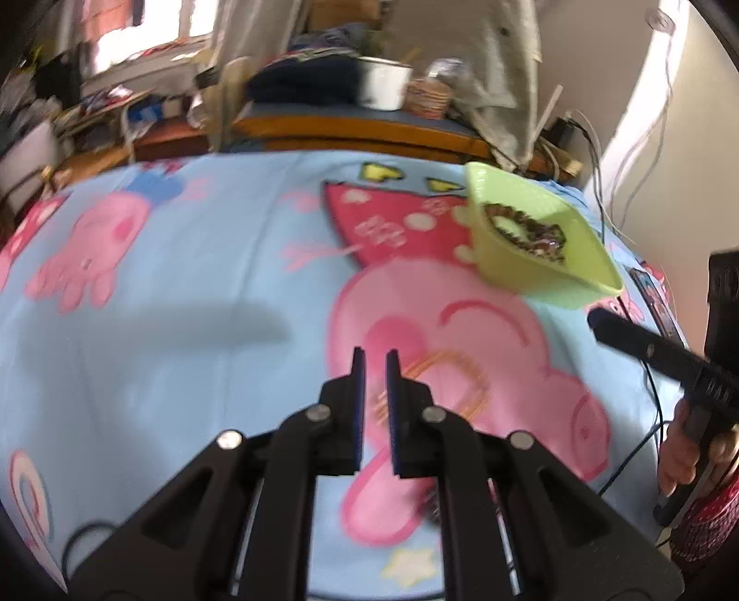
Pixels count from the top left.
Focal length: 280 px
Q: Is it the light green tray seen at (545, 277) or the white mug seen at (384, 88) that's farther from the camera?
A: the white mug
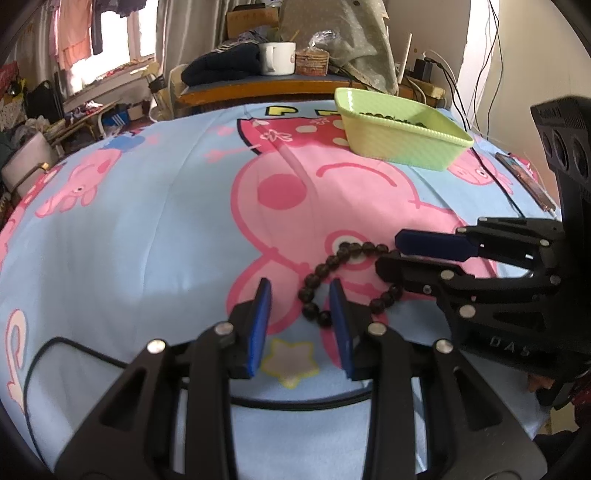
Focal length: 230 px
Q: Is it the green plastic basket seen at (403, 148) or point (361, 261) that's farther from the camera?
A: the green plastic basket seen at (403, 148)
